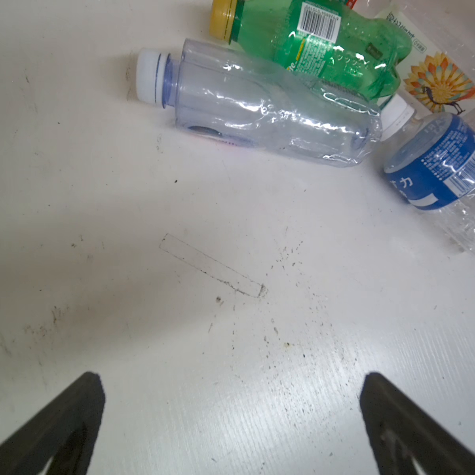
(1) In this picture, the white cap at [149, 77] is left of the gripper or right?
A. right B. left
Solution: B
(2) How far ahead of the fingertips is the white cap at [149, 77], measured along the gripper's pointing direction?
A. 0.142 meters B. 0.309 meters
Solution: A
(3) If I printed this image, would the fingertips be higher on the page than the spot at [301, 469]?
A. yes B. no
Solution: A
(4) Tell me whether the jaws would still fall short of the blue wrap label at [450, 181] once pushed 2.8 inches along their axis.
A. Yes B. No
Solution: A
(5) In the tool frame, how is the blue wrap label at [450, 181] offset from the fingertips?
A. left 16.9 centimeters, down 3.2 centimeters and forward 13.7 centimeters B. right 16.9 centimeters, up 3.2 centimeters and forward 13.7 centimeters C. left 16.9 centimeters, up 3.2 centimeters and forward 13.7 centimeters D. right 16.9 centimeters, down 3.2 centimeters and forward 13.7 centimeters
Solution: B
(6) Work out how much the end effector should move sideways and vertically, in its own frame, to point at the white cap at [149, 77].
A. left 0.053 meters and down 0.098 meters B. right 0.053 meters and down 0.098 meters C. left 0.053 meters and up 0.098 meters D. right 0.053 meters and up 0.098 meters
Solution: C
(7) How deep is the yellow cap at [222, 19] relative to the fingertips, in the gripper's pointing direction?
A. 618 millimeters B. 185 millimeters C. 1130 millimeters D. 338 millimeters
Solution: B
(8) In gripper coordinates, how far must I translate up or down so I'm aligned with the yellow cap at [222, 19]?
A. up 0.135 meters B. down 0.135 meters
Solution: A
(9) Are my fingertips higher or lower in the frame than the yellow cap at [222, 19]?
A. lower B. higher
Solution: A
